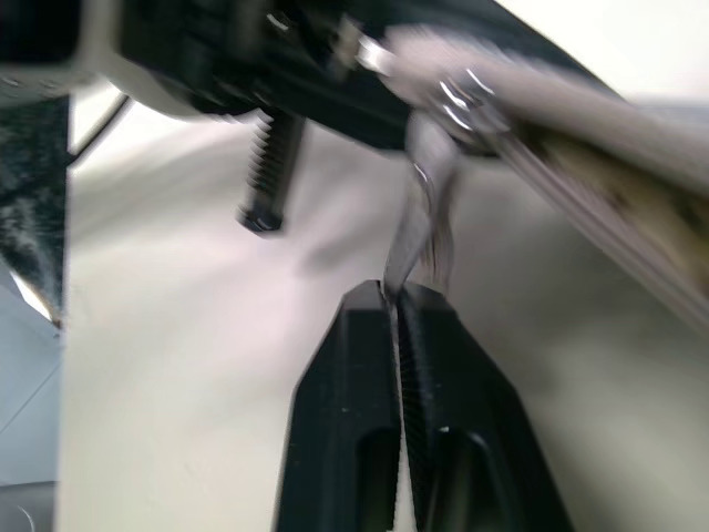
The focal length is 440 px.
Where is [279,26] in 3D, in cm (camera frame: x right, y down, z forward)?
(-1.4, -5.0, 9.0)

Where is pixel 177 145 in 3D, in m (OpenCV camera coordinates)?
(-0.090, -0.063, 0.230)

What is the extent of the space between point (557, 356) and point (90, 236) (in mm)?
204

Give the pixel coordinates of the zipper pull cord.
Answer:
(425,204)

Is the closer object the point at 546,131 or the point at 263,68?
the point at 546,131

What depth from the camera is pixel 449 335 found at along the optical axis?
0.239 ft

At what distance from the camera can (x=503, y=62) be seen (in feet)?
0.22

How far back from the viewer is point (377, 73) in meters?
0.08

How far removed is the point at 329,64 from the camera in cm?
9.0

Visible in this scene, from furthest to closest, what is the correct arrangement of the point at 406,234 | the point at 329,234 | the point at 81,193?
the point at 81,193
the point at 329,234
the point at 406,234

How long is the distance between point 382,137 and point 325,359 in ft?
0.16

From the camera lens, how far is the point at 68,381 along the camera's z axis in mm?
152

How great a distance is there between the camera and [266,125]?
0.412ft

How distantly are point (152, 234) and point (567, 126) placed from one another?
0.17 metres

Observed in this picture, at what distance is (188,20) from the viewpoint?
89 millimetres

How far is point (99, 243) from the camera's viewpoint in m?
0.20

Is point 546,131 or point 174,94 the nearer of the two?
point 546,131
